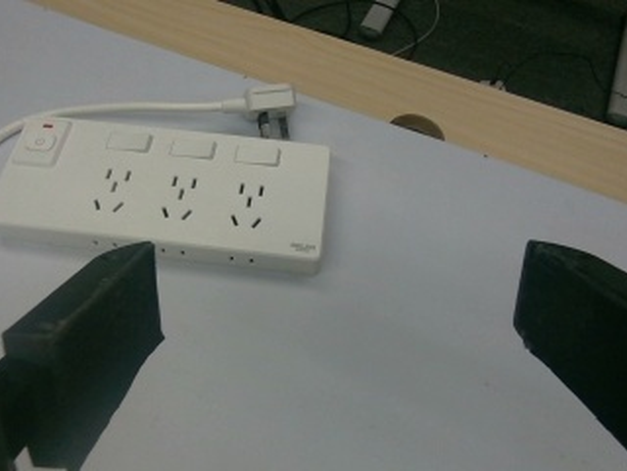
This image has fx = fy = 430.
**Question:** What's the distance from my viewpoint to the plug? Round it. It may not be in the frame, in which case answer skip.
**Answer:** Roughly 29 cm.

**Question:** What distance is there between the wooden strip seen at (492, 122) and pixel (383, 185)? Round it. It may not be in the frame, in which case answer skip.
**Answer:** Roughly 14 cm.

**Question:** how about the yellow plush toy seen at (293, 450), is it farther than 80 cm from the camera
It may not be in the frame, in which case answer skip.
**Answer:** skip

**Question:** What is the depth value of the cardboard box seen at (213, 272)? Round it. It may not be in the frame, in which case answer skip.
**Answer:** skip

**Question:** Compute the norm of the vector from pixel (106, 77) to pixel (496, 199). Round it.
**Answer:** Roughly 32 cm.

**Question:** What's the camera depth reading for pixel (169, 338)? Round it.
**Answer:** Roughly 25 cm.

